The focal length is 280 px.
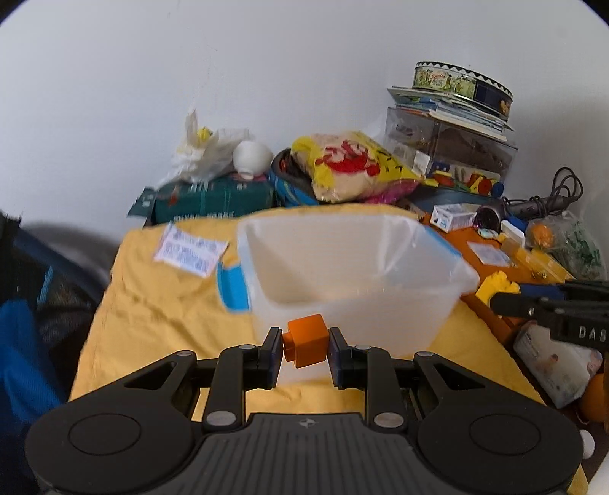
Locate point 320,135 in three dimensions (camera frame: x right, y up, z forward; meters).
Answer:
(0.041, 0.322, 0.623)

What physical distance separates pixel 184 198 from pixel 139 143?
27.0cm

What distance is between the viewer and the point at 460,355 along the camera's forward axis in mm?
371

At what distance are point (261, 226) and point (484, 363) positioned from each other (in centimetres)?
38.8

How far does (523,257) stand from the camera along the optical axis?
17.96 inches

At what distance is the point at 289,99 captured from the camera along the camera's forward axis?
64.9cm

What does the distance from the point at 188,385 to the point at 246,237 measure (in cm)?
25.5

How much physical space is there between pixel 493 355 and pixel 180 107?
85.9cm

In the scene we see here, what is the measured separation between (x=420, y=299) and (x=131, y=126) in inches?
30.10

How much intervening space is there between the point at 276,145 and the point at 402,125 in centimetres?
34.4

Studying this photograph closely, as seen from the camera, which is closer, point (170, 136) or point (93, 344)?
point (93, 344)

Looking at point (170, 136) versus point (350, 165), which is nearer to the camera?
point (350, 165)

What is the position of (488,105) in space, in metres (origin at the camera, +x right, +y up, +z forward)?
(0.399, 0.356, 0.439)

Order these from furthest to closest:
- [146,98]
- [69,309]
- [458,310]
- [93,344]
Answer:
[69,309] → [146,98] → [458,310] → [93,344]

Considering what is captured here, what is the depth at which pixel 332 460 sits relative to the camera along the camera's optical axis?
0.156ft

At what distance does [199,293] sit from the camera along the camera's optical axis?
419 mm

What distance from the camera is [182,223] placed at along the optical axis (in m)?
0.52

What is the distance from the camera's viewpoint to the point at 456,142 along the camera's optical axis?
0.56 metres

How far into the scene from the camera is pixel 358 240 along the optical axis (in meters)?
0.42

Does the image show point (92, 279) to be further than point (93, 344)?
Yes

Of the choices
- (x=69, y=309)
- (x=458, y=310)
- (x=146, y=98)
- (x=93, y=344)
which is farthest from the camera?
(x=69, y=309)

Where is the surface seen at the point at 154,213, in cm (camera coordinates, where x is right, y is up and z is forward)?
(-32.4, 12.3, 54.8)

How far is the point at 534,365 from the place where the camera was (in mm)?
342
